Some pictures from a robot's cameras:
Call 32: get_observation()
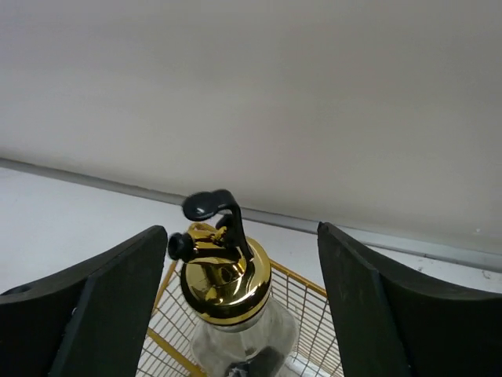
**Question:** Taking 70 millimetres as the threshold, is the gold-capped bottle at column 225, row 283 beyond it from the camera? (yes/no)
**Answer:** yes

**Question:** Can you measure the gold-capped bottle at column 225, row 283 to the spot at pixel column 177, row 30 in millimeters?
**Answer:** 295

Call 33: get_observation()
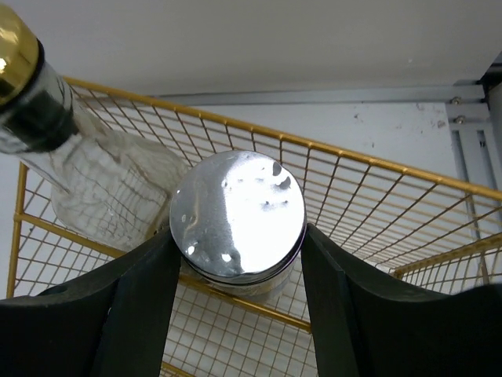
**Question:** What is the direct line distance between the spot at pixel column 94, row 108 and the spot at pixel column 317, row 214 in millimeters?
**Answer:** 359

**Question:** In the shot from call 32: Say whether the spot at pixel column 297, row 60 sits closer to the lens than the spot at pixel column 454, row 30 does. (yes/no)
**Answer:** no

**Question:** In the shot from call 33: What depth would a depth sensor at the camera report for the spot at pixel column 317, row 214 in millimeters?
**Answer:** 351

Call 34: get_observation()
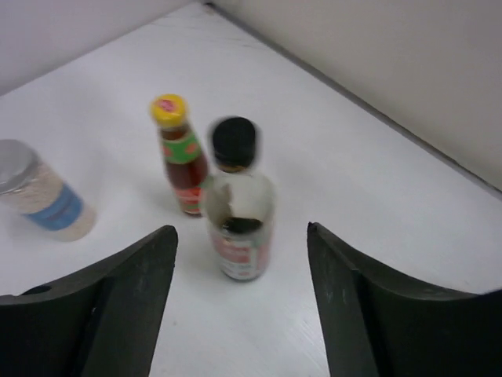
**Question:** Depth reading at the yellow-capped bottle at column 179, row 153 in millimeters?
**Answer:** 315

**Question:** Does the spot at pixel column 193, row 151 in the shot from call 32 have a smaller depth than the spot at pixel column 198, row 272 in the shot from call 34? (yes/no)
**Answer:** no

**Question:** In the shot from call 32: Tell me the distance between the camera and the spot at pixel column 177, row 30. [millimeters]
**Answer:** 317

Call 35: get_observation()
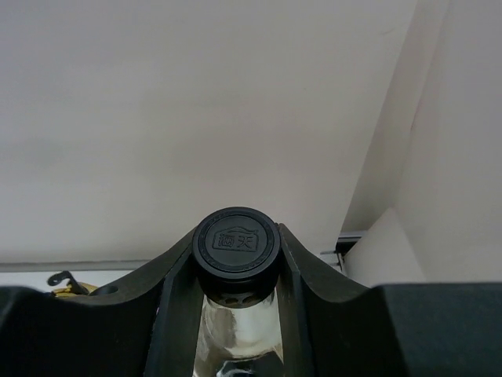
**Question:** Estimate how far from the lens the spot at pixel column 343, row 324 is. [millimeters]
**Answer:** 46

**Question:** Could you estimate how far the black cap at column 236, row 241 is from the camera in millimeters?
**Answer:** 109

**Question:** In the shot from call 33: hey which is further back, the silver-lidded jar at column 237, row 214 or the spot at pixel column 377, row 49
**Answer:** spot at pixel column 377, row 49

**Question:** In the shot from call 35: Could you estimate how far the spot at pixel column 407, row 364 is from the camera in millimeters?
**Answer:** 29

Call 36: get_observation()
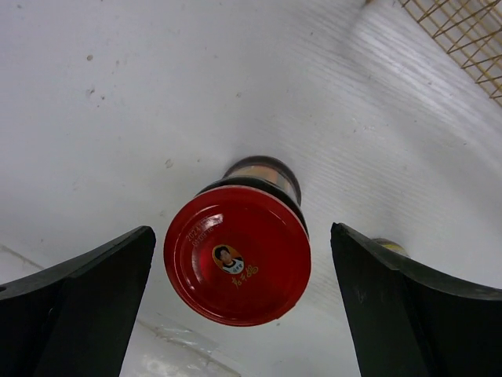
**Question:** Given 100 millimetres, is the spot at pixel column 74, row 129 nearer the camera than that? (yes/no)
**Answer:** no

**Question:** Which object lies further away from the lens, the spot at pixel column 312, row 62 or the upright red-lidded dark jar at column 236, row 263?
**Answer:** spot at pixel column 312, row 62

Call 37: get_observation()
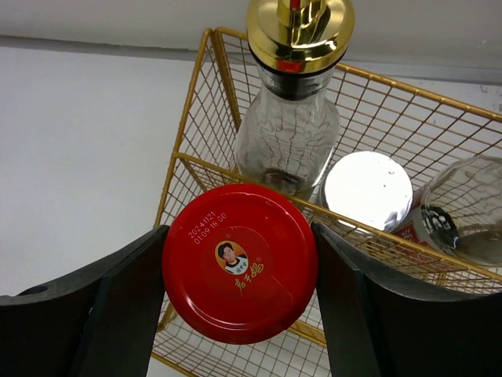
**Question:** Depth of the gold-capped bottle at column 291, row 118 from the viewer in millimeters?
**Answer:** 145

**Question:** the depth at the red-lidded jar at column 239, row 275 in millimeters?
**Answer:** 119

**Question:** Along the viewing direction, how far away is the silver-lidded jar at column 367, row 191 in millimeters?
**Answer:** 203

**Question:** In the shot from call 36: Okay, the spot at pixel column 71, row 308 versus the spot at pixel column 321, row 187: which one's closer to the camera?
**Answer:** spot at pixel column 71, row 308

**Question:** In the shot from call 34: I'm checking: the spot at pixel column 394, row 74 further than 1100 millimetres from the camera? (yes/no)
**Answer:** no

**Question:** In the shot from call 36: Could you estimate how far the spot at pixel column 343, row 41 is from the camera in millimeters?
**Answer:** 232

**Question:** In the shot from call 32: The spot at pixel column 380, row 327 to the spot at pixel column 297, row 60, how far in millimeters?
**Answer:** 280

